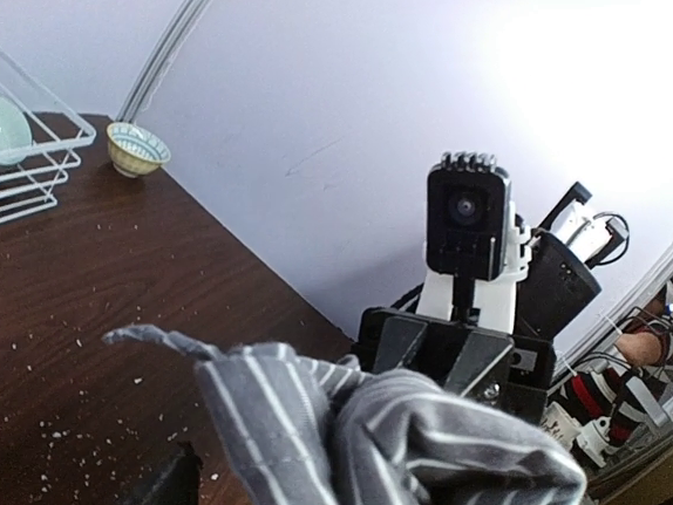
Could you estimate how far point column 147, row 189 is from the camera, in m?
0.609 m
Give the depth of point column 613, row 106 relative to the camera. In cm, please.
53.4 cm
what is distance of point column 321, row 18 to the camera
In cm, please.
63.6 cm
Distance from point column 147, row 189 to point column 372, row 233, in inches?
15.7 in
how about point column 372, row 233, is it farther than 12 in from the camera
yes
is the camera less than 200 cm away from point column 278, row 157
yes
